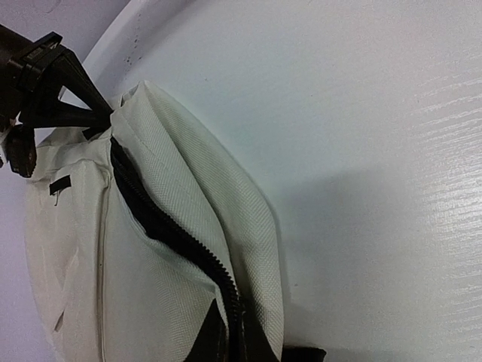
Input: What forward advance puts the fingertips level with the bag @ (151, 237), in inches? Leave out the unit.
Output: 1.8
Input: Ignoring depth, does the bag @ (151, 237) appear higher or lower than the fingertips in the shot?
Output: Higher.
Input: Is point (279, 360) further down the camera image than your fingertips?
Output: Yes.
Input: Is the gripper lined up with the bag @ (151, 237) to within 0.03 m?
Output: No.
